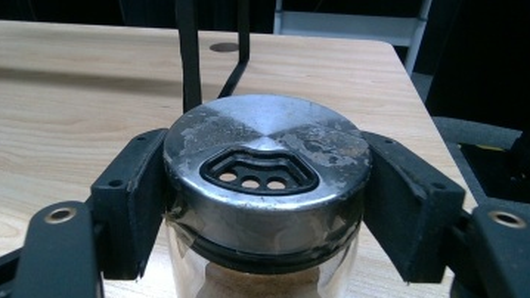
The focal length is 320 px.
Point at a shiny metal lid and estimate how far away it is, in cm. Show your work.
Location: (266, 155)
Edges: (169, 174), (368, 174)
Size in pixels = 368 - 169 = 199 px
Physical size: about 4.8 cm
Depth = focal length * physical size / size in pixels = 320 * 4.8 / 199 = 7.7 cm
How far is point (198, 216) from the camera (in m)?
0.07
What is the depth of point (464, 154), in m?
1.06
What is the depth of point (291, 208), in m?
0.07
